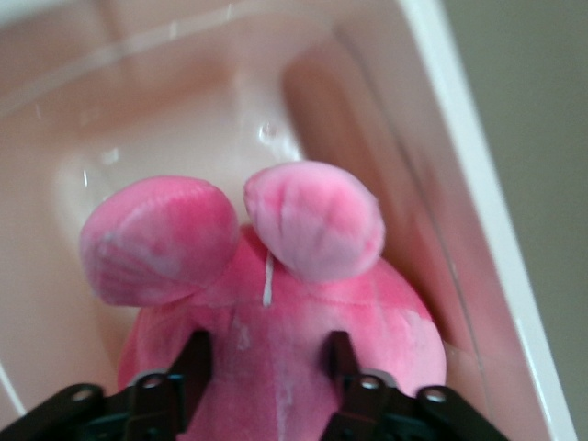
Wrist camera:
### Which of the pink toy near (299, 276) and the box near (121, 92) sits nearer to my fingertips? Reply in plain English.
Of the pink toy near (299, 276) and the box near (121, 92), the one closer to the gripper's fingertips is the pink toy.

